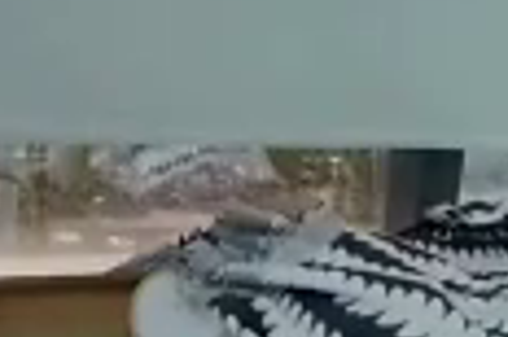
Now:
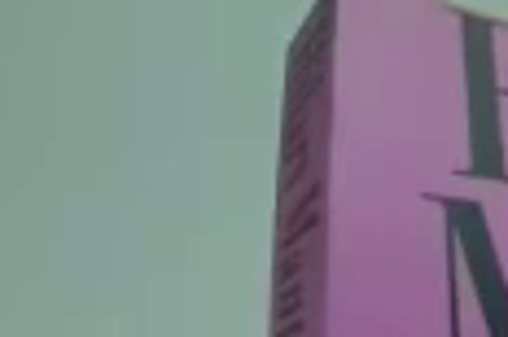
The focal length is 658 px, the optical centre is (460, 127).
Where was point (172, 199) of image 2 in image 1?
out of view
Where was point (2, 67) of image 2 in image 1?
out of view
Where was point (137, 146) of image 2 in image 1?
out of view
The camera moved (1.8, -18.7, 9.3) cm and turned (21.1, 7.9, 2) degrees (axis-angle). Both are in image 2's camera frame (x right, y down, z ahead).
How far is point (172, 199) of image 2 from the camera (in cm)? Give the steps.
Match in image 1: out of view, so can't triangulate
Depth by eye ~ 72.2 cm
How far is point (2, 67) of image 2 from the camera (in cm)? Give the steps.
Match in image 1: out of view, so can't triangulate
Depth by eye ~ 61.9 cm
